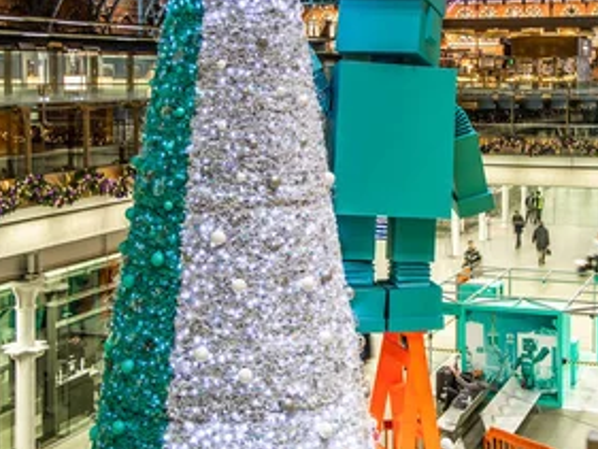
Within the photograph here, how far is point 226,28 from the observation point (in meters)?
4.18

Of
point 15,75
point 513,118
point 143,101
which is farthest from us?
point 513,118

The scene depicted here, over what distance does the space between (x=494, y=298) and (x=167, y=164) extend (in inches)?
585

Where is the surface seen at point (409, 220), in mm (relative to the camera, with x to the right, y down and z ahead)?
(763, -29, 6841)

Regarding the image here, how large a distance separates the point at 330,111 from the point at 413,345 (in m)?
1.80

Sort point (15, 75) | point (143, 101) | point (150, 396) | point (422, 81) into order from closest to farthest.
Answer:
point (150, 396) < point (422, 81) < point (15, 75) < point (143, 101)

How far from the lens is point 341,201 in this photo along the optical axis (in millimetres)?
6449

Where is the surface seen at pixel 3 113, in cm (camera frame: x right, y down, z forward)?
(-500, -189, 1743)

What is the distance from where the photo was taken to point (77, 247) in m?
16.4

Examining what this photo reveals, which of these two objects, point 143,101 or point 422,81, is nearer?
point 422,81

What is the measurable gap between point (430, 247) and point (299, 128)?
9.10 ft

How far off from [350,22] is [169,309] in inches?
124

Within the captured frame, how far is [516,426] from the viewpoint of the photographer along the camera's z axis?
1513 cm

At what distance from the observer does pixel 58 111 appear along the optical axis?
18637 mm

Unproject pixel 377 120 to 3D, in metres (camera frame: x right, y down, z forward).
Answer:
(0.51, -0.68, 6.47)

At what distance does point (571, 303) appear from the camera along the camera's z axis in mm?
17447

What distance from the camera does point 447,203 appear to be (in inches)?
264

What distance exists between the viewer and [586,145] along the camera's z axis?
1020 inches

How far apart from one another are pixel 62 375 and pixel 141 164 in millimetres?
14164

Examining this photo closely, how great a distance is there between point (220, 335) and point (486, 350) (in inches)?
581

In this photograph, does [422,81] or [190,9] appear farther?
[422,81]

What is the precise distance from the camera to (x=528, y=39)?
3776 centimetres

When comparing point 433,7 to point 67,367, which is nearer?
point 433,7
